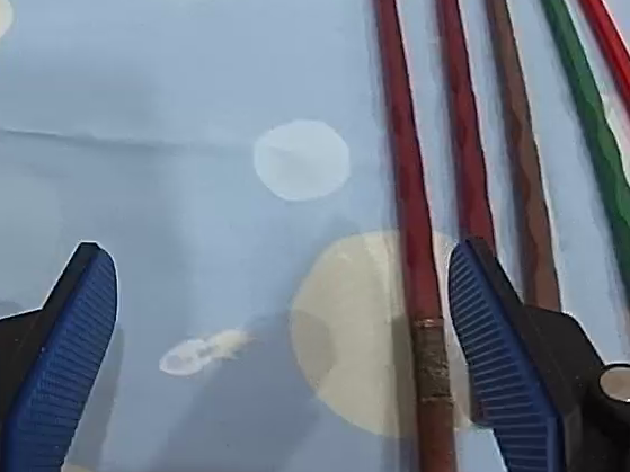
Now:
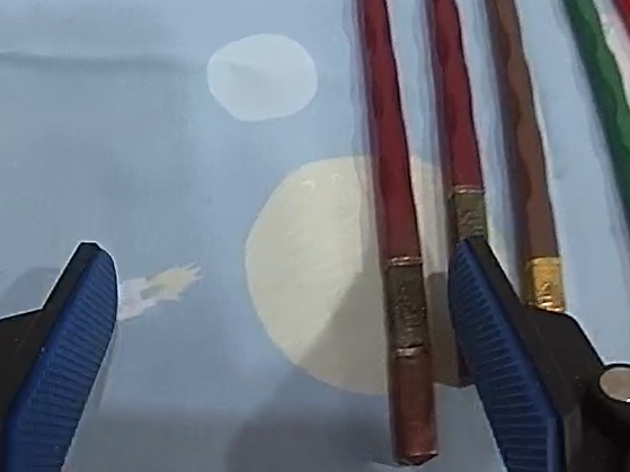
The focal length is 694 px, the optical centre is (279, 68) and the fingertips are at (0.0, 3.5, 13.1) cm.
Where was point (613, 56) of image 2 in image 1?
[613, 135]
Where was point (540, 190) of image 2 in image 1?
[546, 261]
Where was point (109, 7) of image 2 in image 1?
[160, 93]
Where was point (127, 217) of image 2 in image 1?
[182, 286]
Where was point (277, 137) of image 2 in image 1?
[316, 216]
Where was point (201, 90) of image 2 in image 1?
[247, 172]
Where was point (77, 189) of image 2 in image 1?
[134, 261]
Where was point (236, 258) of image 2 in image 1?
[282, 324]
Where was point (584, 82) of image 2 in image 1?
[587, 161]
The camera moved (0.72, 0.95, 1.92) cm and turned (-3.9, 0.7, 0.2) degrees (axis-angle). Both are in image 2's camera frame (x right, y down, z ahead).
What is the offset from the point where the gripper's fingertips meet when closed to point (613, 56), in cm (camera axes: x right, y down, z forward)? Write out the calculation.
Match in image 1: (613, 135)
Lens distortion: too large to triangulate
Estimated depth ≈ 16.0 cm
Right of the camera ≈ 8.4 cm
Down from the camera ≈ -0.3 cm
Offset = (right, down, depth) − fingertips = (8.4, -0.3, 16.0) − (0.0, 3.5, 13.1) = (8.4, -3.8, 2.9) cm
Would closing now pinch that exact spot? no
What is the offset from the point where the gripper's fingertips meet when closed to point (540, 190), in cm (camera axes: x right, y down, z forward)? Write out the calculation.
Match in image 1: (546, 261)
Lens distortion: too large to triangulate
Estimated depth ≈ 14.0 cm
Right of the camera ≈ 5.6 cm
Down from the camera ≈ 2.6 cm
Offset = (right, down, depth) − fingertips = (5.6, 2.6, 14.0) − (0.0, 3.5, 13.1) = (5.6, -0.9, 0.9) cm
Would closing now pinch that exact spot? no
